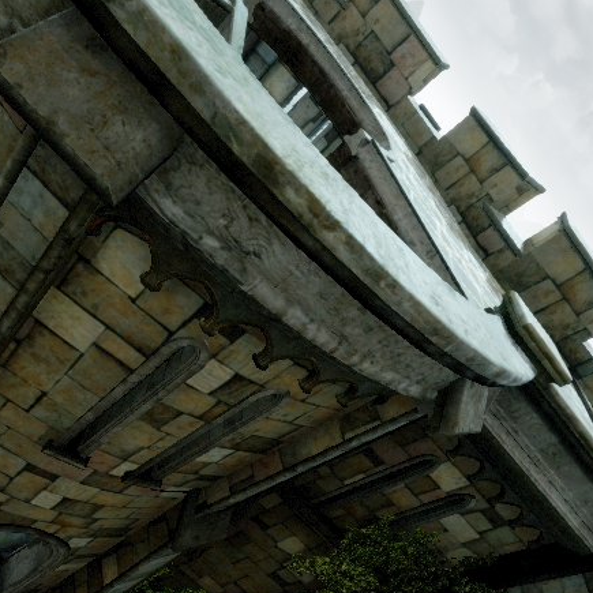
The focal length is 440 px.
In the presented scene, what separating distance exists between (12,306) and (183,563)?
8.16m

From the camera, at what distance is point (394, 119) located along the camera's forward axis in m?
10.8

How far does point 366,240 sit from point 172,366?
2272 mm

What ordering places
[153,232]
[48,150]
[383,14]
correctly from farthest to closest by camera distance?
[383,14] > [153,232] > [48,150]

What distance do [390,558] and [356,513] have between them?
3.34ft

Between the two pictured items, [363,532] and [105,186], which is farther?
[363,532]

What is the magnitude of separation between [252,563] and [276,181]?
8779mm

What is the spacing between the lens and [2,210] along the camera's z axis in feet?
9.62

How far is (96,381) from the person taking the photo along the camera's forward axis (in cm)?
403

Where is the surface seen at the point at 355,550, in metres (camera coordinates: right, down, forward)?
(1.08, 4.68, 7.63)

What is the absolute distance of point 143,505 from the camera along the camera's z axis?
599 centimetres

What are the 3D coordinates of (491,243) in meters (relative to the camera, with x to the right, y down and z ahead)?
(3.70, -0.96, 8.77)

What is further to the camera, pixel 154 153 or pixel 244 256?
pixel 244 256

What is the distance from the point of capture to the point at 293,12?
7.80 metres

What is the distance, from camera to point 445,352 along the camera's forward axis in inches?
136

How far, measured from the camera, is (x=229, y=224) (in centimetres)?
277

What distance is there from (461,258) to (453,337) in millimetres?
3933

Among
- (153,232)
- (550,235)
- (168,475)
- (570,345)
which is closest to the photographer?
(153,232)

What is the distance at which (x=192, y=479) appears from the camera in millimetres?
5666

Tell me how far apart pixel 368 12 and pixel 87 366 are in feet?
32.2

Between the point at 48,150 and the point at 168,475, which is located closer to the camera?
the point at 48,150

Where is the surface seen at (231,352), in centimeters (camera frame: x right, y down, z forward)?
(-58, 50, 374)

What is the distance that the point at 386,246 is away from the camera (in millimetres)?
3088
